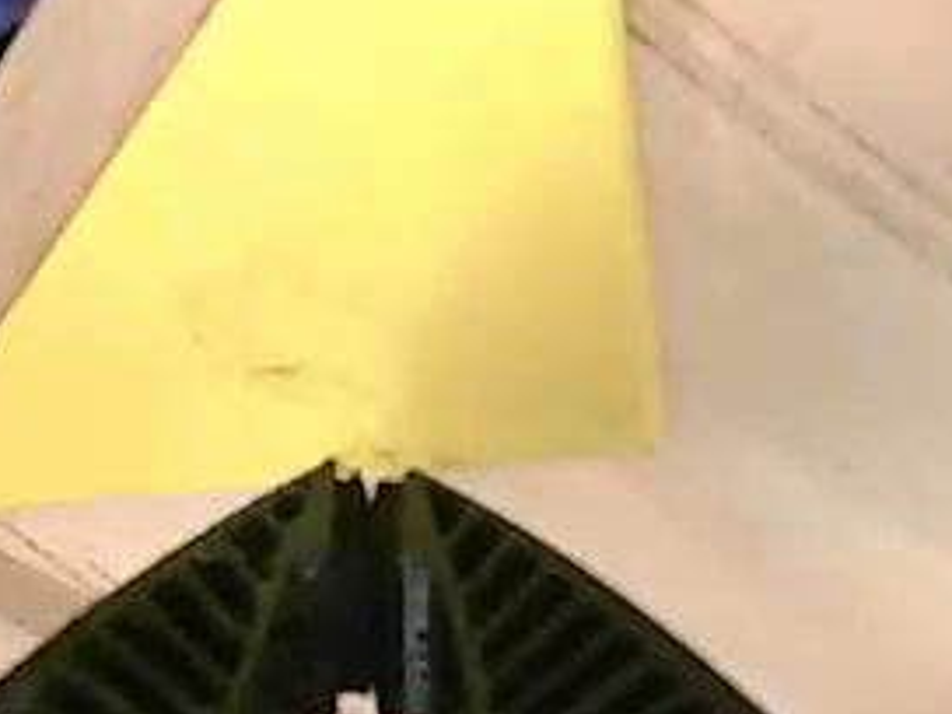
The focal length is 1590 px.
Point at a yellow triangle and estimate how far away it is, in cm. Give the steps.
Location: (383, 183)
Endpoints: (213, 10), (651, 306)
Size in the image = sqrt((651 - 213)**2 + (306 - 10)**2) = 529 px
Real size ~ 4.3 cm
Distance = focal length * real size / size in the image = 1590 * 4.3 / 529 = 12.9 cm
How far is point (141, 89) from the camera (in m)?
0.12
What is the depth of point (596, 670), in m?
0.10
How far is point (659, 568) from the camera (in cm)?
15.2
